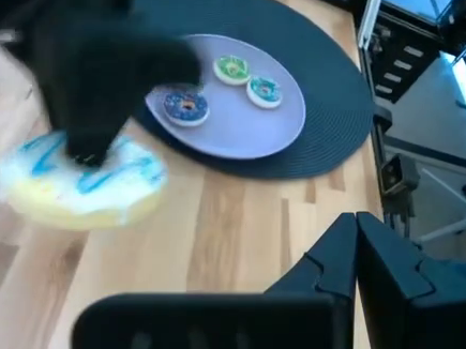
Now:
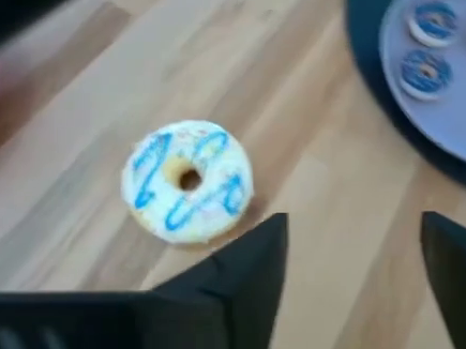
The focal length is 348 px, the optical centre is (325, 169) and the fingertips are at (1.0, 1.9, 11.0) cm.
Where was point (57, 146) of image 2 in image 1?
out of view
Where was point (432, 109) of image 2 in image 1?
[201, 132]
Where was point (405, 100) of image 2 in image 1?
[178, 131]
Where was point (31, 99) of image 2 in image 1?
out of view
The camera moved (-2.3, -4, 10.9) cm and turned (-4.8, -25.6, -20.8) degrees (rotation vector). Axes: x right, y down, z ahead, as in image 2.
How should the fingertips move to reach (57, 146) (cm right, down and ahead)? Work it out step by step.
Match in image 1: out of view, so can't triangulate
Estimated depth ≈ 23.8 cm
Right of the camera ≈ -18.6 cm
Down from the camera ≈ -1.6 cm
From the fingertips = (right, down, depth) − fingertips = (-18.6, -1.6, 23.8) − (1.0, 1.9, 11.0) = (-19.6, -3.5, 12.8) cm
Is that point where the fingertips would close? no
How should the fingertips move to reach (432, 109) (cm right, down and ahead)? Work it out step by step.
Match in image 1: (201, 132)
Lens distortion: small
With the camera's turn undone = (201, 132) rotated by (4.8, 25.6, 20.8) degrees = (383, 92)
Shift in x = 383 − 432 = -49 px
Pixels from centre = 383 − 325 = 58 px
Depth = (focal length × move right − pixels from centre × move ahead) ÷ shift = (348 × (-2.3) − 58 × 10.9) ÷ (-49) = (-800.4 − 632.2) ÷ (-49) = -1432.6 ÷ (-49) = 29.2 cm
Right of the camera = (x − centre x) × depth ÷ focal length = (432 − 325) × 29.2 ÷ 348 = 9.0 cm
Down from the camera = (y − centre y) × depth ÷ focal length = (109 − 169) × 29.2 ÷ 348 = -5.0 cm
From the fingertips = (right, down, depth) − fingertips = (9.0, -5.0, 29.2) − (1.0, 1.9, 11.0) = (8.0, -6.9, 18.2) cm
Is that point where the fingertips would close? no
